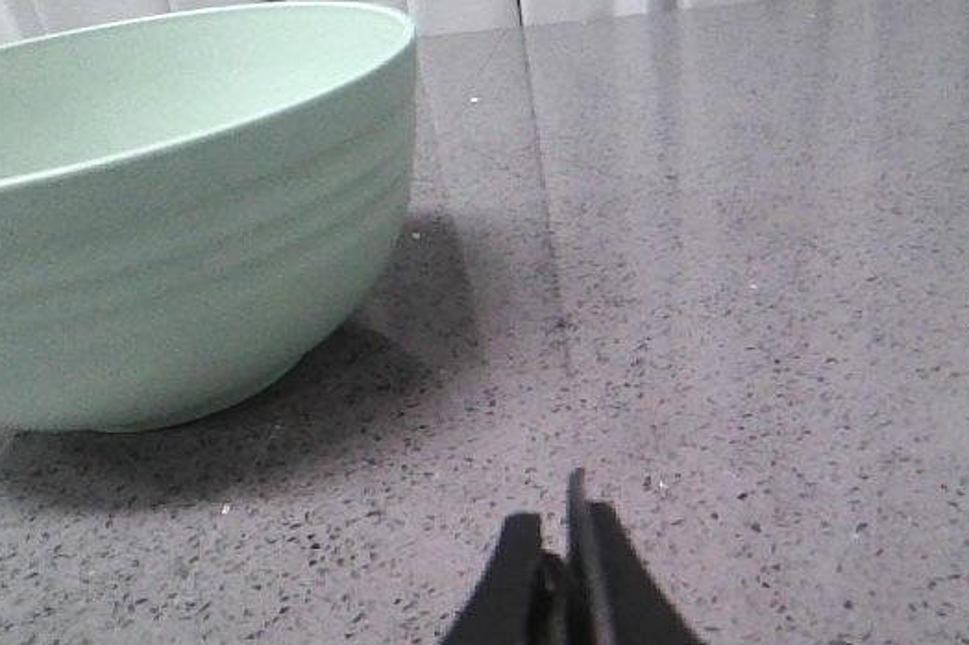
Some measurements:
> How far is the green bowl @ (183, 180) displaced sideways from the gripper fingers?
8.3 cm to the left
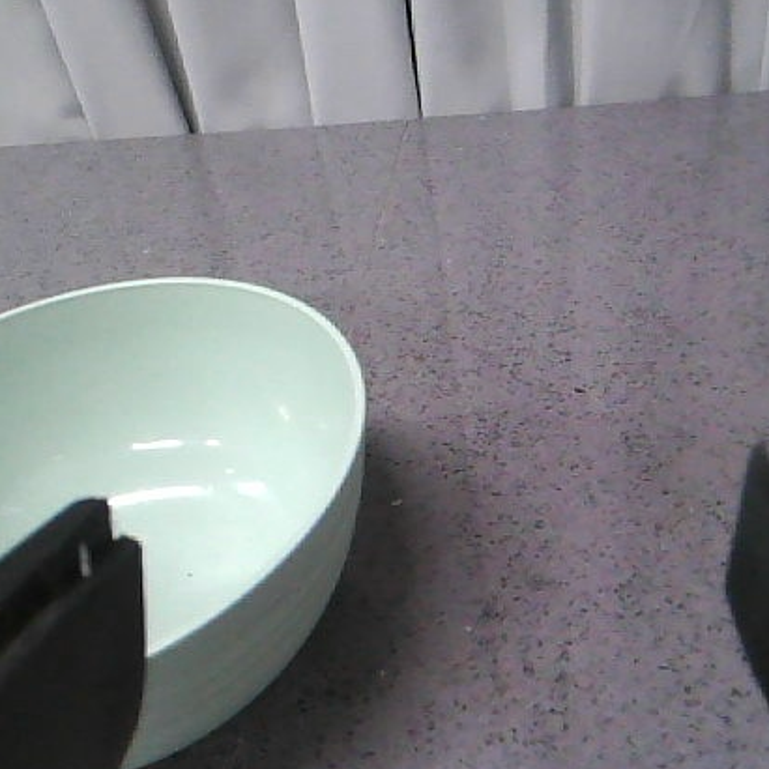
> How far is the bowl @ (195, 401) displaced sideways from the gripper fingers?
9.8 cm to the left
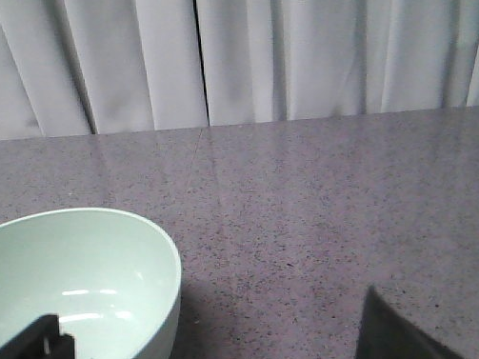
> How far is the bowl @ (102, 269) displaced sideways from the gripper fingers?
9.1 cm to the left
